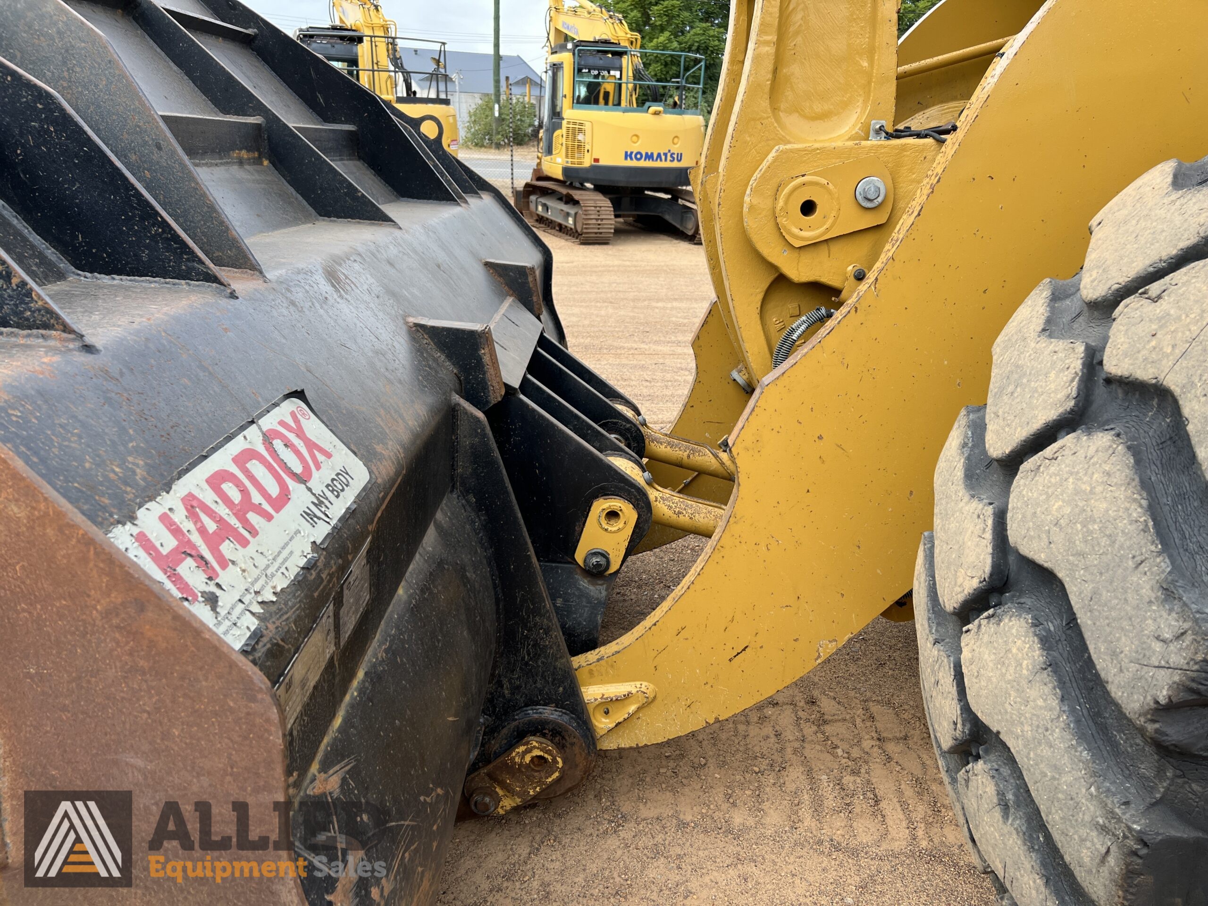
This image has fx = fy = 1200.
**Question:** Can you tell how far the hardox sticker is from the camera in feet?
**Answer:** 6.2

